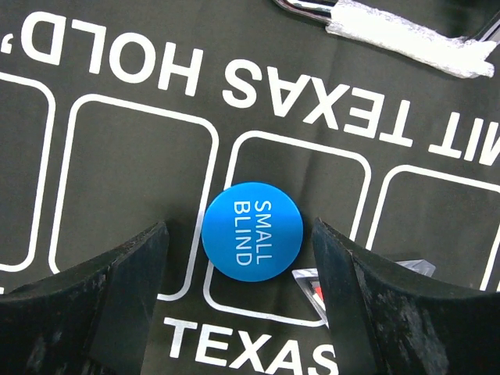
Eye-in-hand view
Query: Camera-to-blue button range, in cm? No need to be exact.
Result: 15 centimeters.
